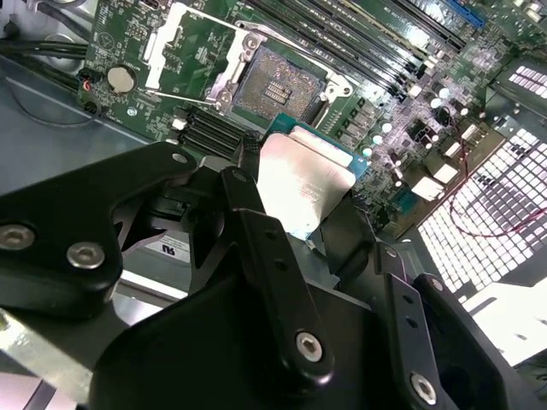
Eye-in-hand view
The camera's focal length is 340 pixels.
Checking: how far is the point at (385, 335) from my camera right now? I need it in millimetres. 78 millimetres.
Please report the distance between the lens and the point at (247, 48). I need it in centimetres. 25.0 centimetres.
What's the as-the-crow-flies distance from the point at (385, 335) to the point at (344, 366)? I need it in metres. 0.015 metres.
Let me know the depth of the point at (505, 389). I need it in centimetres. 7.8 centimetres.
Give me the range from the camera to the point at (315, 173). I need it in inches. 5.7 inches.
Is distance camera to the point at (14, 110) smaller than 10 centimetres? No.
